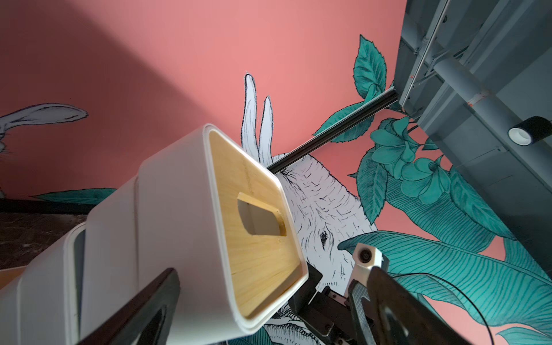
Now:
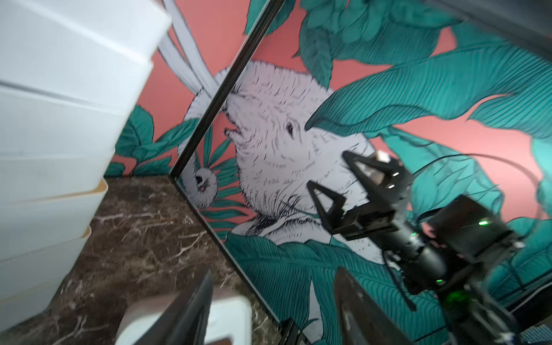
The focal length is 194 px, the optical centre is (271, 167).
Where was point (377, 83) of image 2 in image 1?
[420, 247]
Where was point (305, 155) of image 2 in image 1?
[330, 272]
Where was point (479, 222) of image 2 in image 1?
moved
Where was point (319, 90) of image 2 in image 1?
[363, 220]
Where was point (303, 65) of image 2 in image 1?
[356, 189]
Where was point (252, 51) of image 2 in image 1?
[313, 149]
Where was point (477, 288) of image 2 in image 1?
moved
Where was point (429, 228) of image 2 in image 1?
out of view
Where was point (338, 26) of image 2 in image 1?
[400, 174]
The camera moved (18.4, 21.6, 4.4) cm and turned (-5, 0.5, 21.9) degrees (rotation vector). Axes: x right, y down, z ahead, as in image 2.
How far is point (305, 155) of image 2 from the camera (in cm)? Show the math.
Match in image 1: (330, 272)
Lens distortion: small, but non-square pixels can throw off triangulation
Depth ≈ 64.6 cm
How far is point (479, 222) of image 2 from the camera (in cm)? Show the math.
Match in image 1: it moved, so can't triangulate
Depth ≈ 22.4 cm
